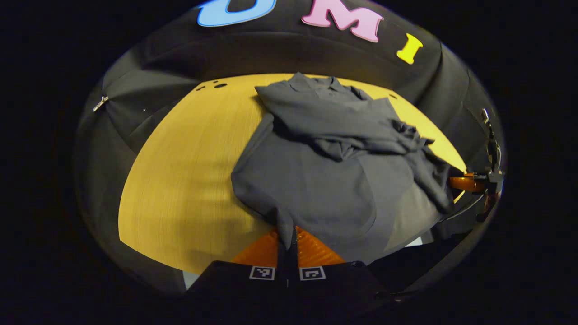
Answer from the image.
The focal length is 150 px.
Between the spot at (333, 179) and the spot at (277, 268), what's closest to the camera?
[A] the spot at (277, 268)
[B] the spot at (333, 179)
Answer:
A
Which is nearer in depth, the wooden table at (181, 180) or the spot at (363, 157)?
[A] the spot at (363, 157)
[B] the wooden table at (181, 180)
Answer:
B
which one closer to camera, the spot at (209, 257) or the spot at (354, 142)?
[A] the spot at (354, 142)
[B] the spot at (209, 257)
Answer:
B
